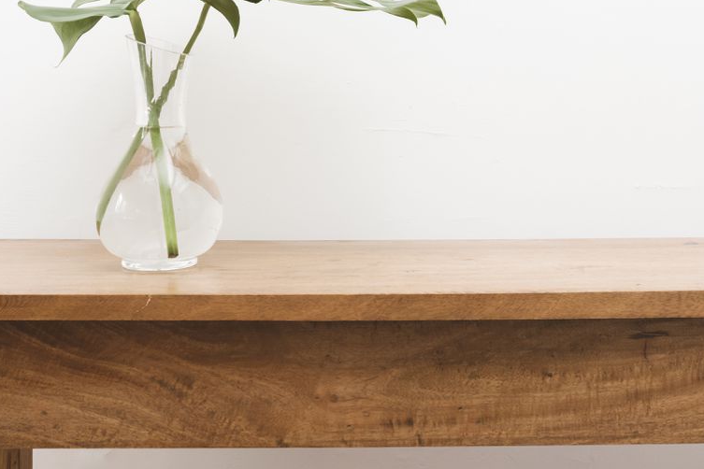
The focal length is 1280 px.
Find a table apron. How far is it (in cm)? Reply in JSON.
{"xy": [398, 380], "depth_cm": 124.6}
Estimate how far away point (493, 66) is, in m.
1.692
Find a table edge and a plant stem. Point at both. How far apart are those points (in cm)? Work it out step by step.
Table edge: pixel (412, 309), depth ≈ 121.3 cm
Plant stem: pixel (155, 133), depth ≈ 137.3 cm
Gap in the image plane ≈ 32.2 cm
Depth gap = 137.3 − 121.3 = 16.0 cm
Total distance = √(gap in the image plane² + depth gap²) = √(32.2² + 16.0²) = 36.0 cm
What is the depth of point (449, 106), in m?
1.691
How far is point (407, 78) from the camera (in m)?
1.692
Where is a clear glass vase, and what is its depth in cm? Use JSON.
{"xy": [158, 175], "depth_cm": 135.5}
